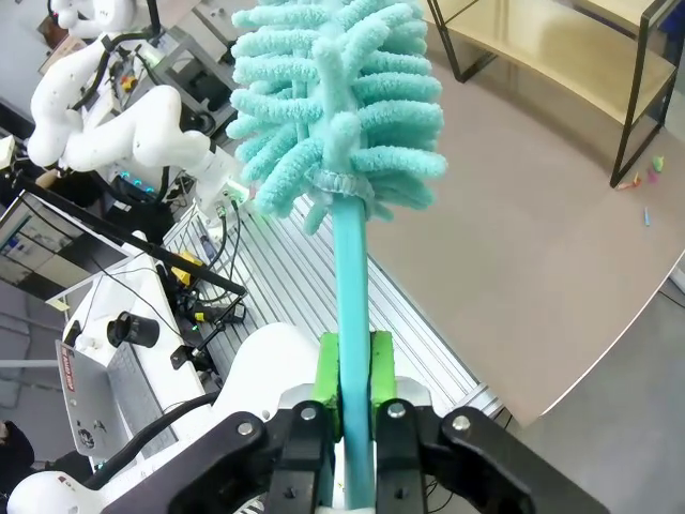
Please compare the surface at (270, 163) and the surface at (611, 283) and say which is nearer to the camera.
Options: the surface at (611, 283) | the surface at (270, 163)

the surface at (270, 163)

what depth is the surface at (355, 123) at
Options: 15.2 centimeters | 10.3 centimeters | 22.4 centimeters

10.3 centimeters

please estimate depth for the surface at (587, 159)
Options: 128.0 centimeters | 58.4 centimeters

58.4 centimeters

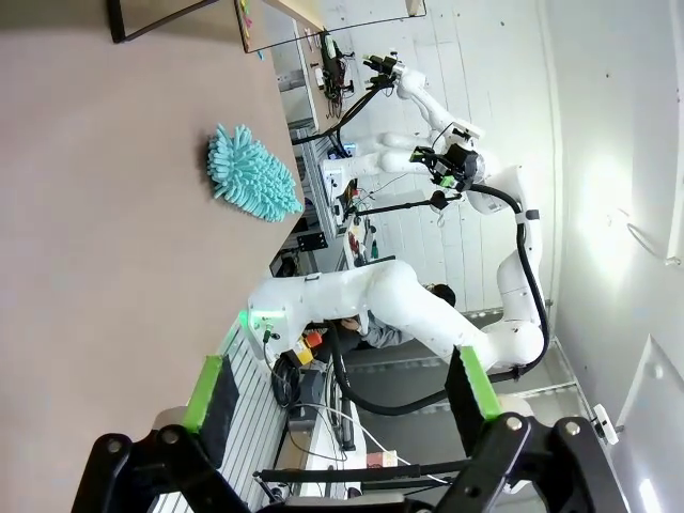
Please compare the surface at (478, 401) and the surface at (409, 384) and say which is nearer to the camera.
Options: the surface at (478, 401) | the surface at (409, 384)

the surface at (478, 401)

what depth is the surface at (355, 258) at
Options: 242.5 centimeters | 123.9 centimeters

242.5 centimeters

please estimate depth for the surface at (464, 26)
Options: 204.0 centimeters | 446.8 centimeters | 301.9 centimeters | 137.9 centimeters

301.9 centimeters

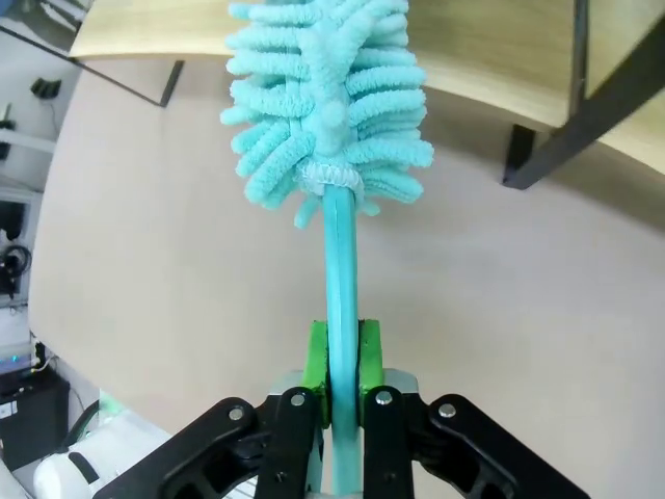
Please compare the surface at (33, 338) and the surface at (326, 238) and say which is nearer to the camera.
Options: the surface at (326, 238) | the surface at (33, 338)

the surface at (326, 238)

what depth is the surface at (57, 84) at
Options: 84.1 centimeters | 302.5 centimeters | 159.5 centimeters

159.5 centimeters

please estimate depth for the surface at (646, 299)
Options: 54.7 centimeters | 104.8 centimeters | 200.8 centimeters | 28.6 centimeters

28.6 centimeters

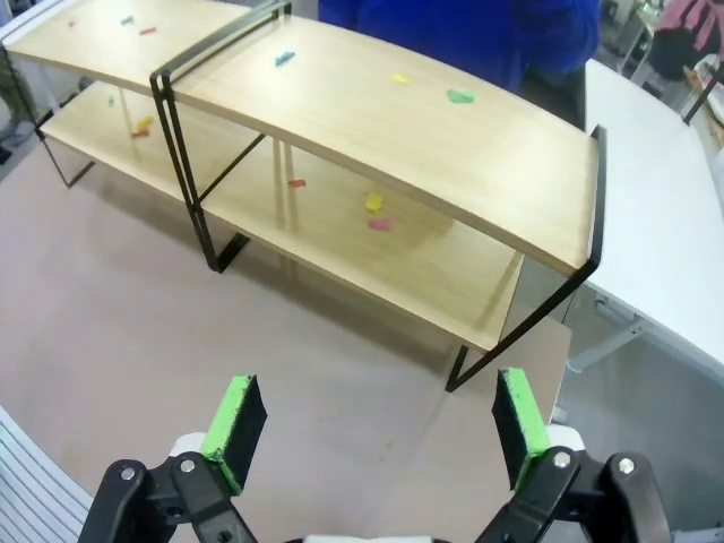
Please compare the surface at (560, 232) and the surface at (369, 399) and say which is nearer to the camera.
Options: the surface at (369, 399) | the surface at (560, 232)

the surface at (560, 232)

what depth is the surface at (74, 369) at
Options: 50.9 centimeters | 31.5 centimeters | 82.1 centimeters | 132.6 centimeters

50.9 centimeters

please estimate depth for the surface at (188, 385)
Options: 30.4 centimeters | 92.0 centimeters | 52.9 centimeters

52.9 centimeters

